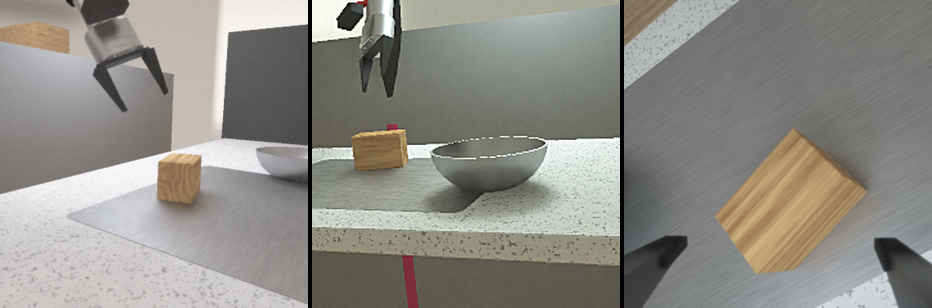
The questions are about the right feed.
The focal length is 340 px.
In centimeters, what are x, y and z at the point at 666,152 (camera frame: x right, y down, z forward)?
(-12.0, -0.2, 38.4)

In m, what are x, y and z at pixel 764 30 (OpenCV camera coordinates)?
(-0.013, -0.129, 0.364)

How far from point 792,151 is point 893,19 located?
16.1 cm

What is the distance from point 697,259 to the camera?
33.0cm

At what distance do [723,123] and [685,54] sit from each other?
0.365 ft

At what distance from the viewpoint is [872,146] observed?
278 mm

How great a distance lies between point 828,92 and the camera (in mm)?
310

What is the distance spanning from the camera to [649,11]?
6.225 feet

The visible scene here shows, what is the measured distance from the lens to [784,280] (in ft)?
0.933

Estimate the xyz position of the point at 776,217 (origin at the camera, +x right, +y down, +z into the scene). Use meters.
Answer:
(-0.001, 0.043, 0.233)

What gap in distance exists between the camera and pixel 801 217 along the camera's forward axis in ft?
0.737

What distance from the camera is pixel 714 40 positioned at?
1.293ft

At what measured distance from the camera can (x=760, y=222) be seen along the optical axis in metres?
0.238

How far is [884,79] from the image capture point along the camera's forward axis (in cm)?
28.8
